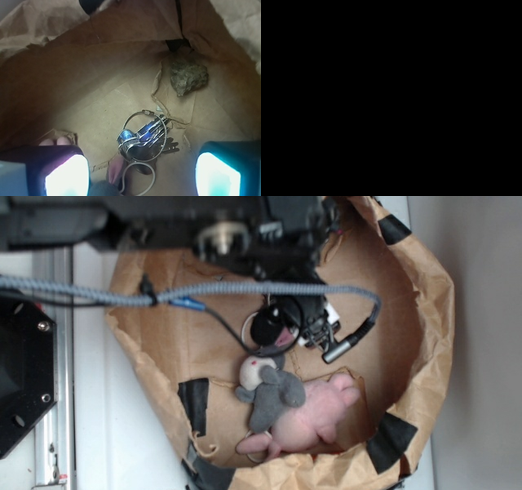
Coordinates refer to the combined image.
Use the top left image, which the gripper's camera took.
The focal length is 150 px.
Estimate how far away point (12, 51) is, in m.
0.081
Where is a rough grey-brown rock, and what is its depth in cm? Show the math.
Location: (189, 76)
Edges: (170, 82), (204, 66)
Size in the image = √((204 - 170)² + (82 - 66)²) = 38 px
True size ≈ 3.4 cm
Distance from the camera = focal length × true size / size in the image = 150 × 3.4 / 38 = 13.4 cm
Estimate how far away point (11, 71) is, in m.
0.104
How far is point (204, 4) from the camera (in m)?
0.061
